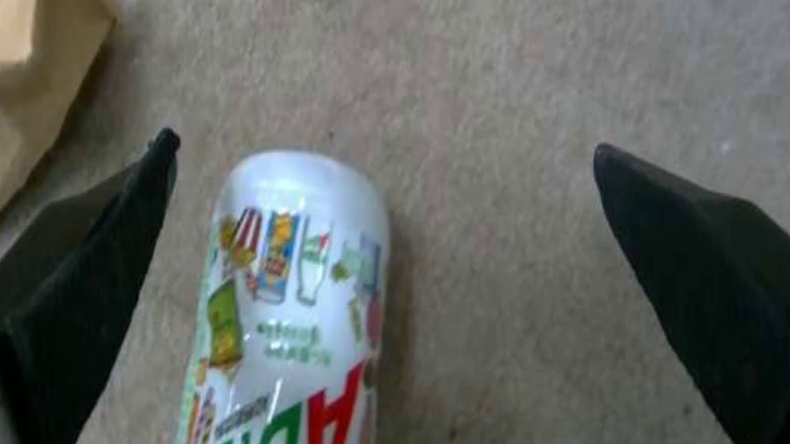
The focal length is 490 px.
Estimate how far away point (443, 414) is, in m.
0.16
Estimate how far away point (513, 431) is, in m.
0.15
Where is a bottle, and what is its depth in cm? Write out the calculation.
Position in the image: (290, 310)
Opposite edges: (198, 312), (382, 326)
Size in the image = sqrt((382 - 198)**2 + (326 - 312)**2) = 185 px
True size ~ 4.7 cm
Depth = focal length * true size / size in the image = 490 * 4.7 / 185 = 12.4 cm
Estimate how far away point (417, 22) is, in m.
0.19
